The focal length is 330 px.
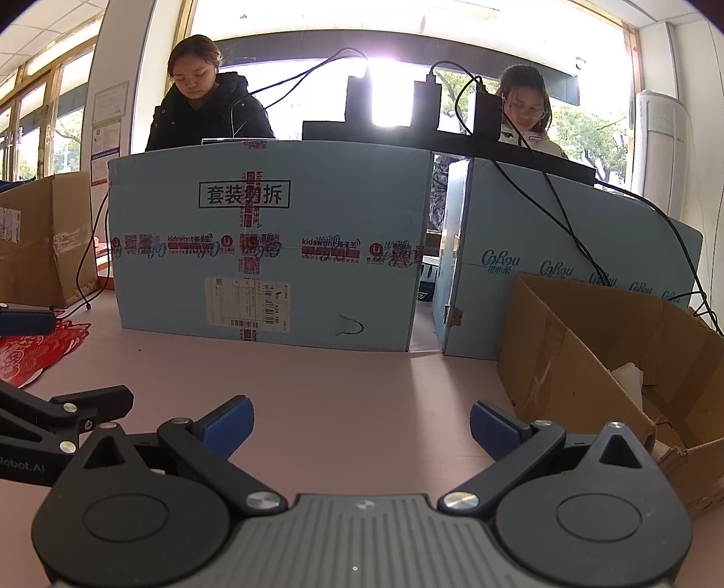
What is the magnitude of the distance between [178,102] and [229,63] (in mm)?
2799

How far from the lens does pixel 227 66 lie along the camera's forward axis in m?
2.636

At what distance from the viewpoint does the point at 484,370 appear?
45.0 cm

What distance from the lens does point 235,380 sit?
381 mm

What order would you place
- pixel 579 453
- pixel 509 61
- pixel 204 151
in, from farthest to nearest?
pixel 509 61 → pixel 204 151 → pixel 579 453

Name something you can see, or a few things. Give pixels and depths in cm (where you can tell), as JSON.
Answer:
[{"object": "open brown box", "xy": [611, 375]}, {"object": "large light-blue carton", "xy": [266, 244], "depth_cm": 42.0}]

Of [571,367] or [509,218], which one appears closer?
[571,367]

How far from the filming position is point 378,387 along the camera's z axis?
0.397 m

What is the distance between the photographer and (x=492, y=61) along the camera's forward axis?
104.16 inches

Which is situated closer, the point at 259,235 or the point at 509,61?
the point at 259,235

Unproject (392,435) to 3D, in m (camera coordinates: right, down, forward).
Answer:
(0.028, 0.114, 0.321)

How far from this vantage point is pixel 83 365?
353 mm

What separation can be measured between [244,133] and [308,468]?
1.144 metres

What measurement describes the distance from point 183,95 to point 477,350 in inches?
46.84

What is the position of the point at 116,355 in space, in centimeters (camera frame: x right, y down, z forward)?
(-35.4, 5.1, 39.1)

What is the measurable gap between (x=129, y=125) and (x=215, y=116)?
3.477ft

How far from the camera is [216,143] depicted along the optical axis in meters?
0.370

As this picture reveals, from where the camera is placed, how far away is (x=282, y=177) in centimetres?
38.7
